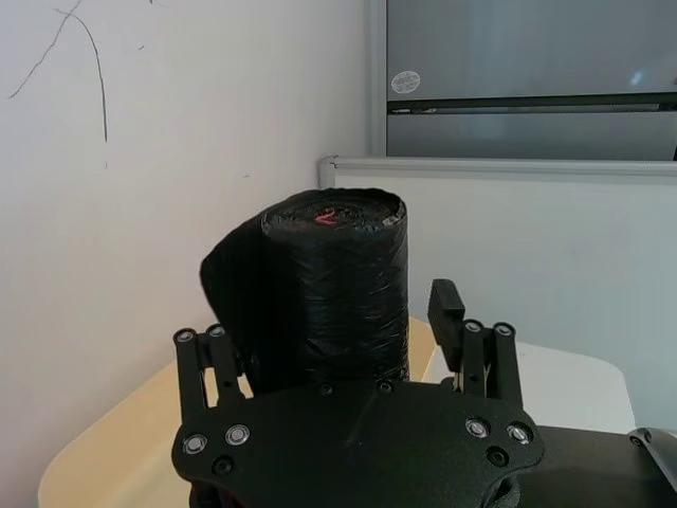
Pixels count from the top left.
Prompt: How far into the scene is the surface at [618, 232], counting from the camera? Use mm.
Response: 731 mm

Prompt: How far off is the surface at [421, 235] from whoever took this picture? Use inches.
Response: 32.9 in

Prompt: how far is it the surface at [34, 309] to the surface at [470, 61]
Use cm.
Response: 102.9 cm

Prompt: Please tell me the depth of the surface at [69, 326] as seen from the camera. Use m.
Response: 0.392 m

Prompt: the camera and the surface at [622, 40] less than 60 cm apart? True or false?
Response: False

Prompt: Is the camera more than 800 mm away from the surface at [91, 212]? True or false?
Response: False

